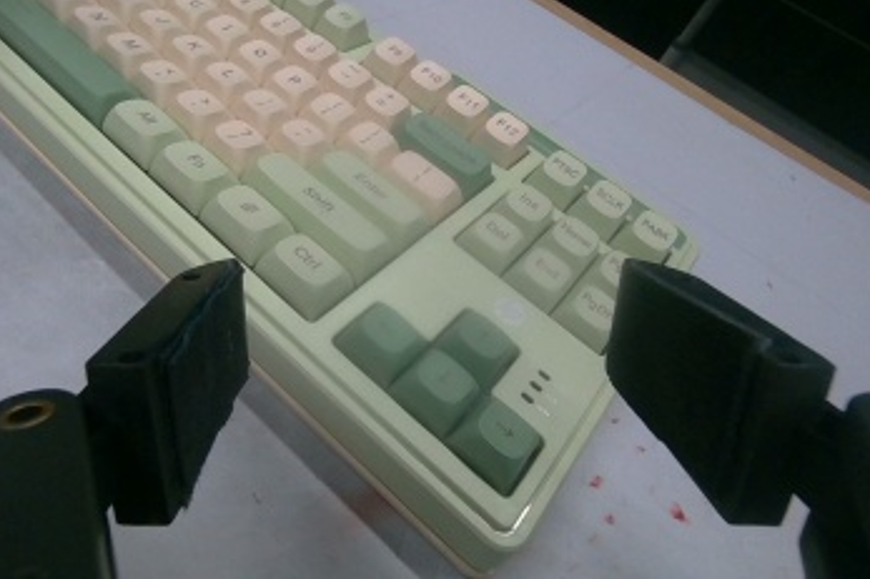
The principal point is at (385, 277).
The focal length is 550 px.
Where would the green space bar be in the camera's coordinate system (x right, y down, z forward)? Give x, y, z in mm.
(-108, -74, 176)
What would the coordinates of the Ctrl key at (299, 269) be in the camera's reference frame (x right, y down, z forward), in mm?
(-23, -2, 146)
